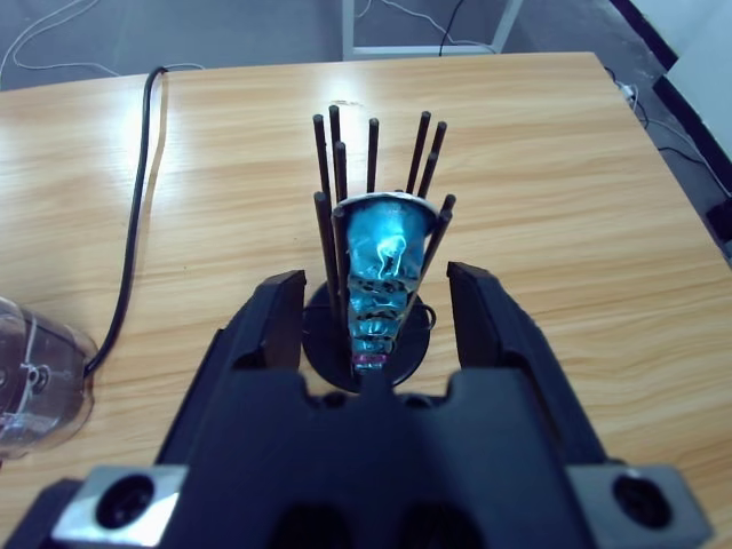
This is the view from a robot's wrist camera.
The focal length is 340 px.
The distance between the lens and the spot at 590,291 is 32.9 centimetres.
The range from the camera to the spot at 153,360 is 27.6 centimetres.
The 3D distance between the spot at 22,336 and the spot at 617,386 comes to 44.2 centimetres.
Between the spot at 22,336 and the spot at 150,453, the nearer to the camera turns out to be the spot at 22,336.
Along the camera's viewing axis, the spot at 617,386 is 29.4 centimetres out.
